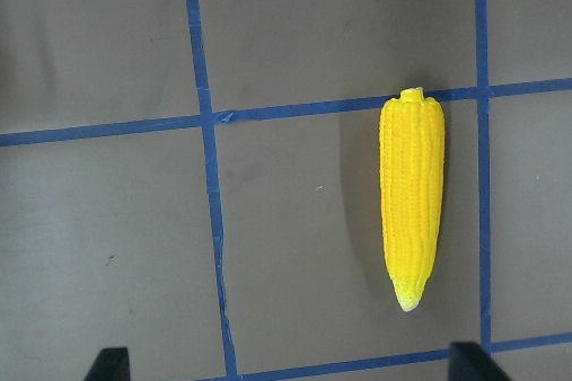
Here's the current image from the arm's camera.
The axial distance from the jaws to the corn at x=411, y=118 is 0.256 m.
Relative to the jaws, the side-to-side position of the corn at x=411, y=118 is 0.113 m to the right.
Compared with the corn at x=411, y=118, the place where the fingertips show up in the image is lower.
